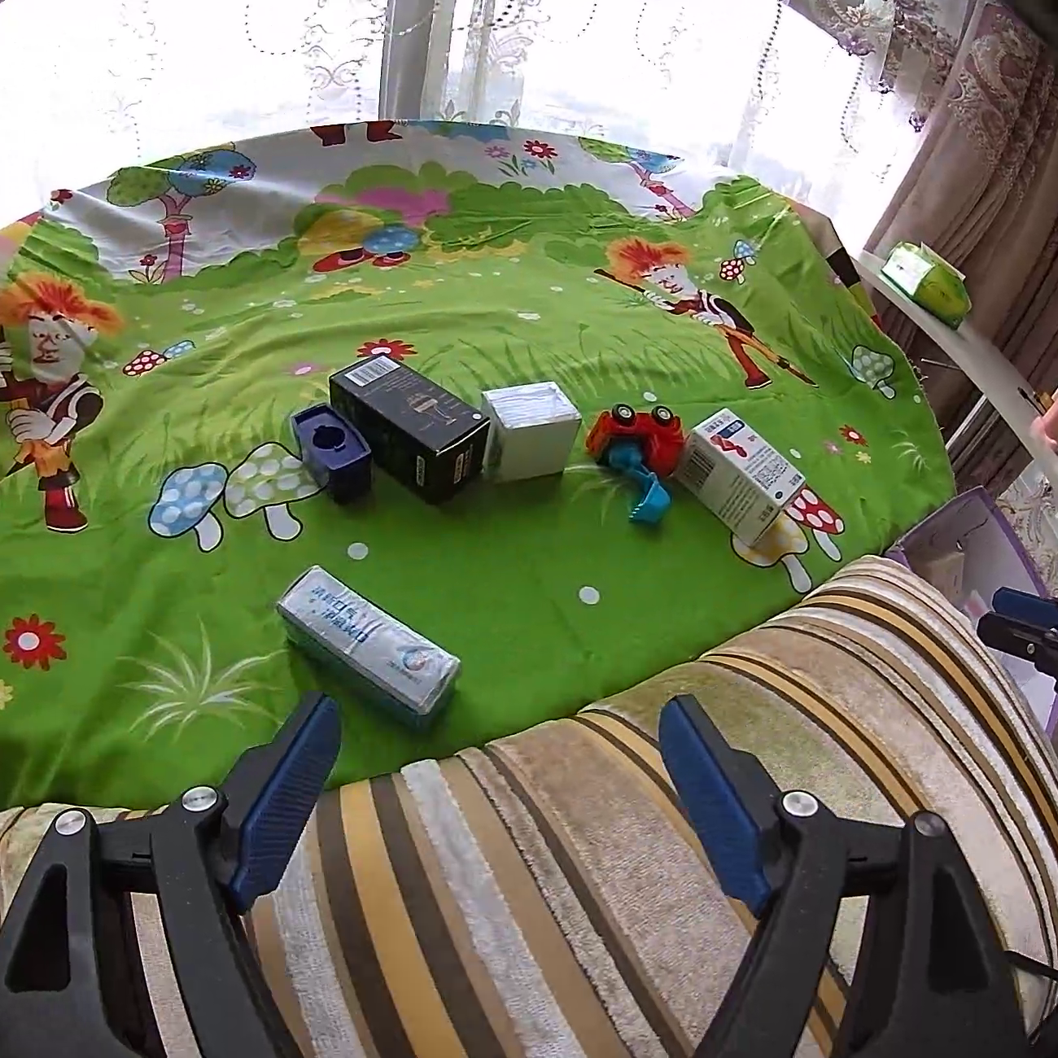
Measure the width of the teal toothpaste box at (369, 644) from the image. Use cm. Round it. 3cm
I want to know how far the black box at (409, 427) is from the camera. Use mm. 229mm
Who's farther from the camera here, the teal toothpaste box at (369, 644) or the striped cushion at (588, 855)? the teal toothpaste box
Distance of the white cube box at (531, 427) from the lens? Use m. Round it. 0.24m
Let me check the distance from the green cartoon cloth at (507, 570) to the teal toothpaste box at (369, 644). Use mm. 86mm
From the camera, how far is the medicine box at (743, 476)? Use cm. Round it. 25cm
